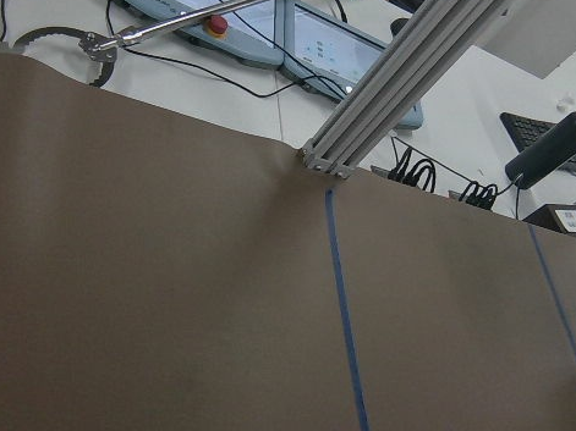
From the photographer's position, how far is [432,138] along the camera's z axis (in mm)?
1113

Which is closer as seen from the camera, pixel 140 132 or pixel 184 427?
pixel 184 427

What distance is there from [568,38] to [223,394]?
2.337 meters

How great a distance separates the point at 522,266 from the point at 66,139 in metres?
0.647

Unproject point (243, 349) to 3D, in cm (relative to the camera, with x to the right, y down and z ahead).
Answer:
(-4.1, 12.5, 53.3)

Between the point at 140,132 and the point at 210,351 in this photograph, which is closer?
the point at 210,351

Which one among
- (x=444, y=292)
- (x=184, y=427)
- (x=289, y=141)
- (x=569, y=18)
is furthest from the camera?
(x=569, y=18)

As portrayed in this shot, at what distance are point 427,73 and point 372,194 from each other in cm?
20.3

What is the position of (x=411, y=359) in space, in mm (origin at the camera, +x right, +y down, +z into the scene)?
(138, 161, 626)

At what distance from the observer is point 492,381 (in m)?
0.672

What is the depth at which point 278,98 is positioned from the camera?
3.081 ft

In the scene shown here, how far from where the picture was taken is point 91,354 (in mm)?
464

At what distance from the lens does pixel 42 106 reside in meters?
0.571

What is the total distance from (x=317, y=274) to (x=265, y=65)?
45.2 centimetres

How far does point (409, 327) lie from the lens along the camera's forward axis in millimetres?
651

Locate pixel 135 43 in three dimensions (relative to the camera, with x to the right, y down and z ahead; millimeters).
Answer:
(-210, -238, 801)

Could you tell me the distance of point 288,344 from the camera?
0.559m

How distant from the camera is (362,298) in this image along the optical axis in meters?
0.641

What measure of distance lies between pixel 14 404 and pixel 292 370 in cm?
23.8

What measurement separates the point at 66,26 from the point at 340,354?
0.576 m

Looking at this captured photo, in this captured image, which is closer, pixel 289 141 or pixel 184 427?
pixel 184 427

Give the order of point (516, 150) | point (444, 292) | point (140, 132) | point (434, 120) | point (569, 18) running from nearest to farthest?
point (140, 132), point (444, 292), point (434, 120), point (516, 150), point (569, 18)

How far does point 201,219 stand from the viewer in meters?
0.591
